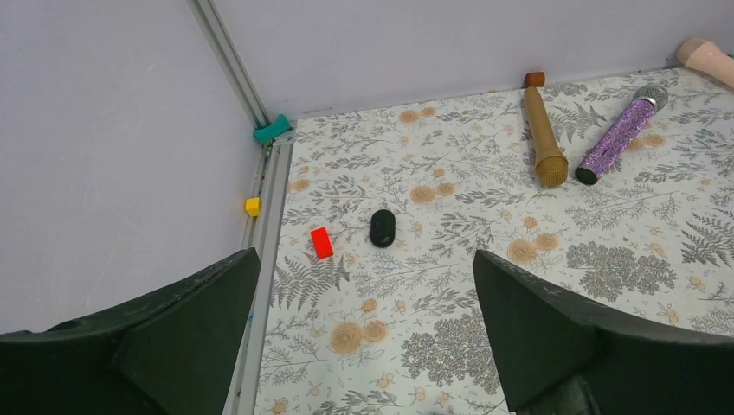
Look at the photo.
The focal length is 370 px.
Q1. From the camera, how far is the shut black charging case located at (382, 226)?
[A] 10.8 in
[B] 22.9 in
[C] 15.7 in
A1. B

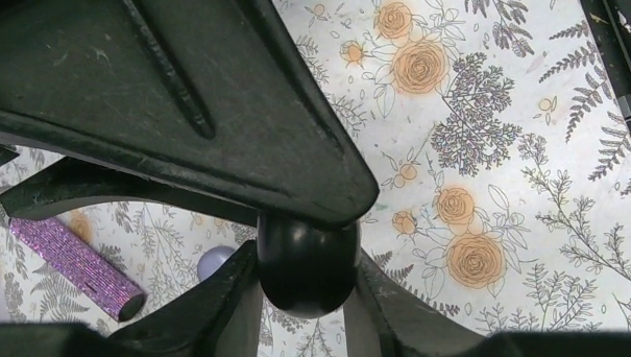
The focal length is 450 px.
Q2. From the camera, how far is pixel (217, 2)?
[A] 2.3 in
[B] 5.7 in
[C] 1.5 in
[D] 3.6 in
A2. D

